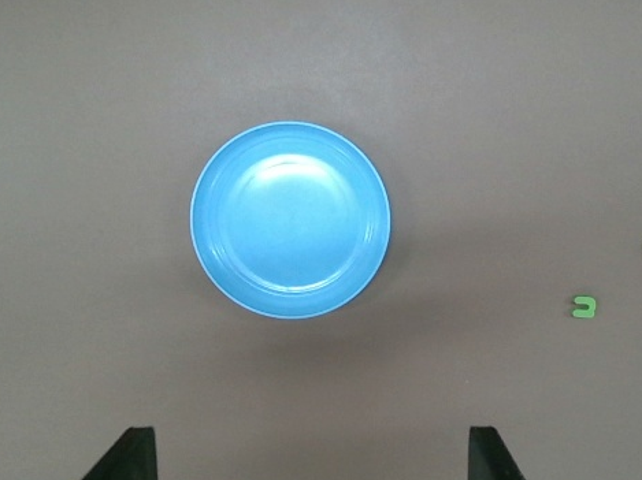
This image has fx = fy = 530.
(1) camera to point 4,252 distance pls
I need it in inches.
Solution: 22.2 in.
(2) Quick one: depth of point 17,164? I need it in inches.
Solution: 21.6 in.
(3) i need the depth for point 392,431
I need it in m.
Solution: 0.586 m.
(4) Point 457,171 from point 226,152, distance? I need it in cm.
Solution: 23.4 cm.
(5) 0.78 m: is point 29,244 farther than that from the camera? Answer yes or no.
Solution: No.
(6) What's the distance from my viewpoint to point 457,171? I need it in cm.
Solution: 53.9 cm.
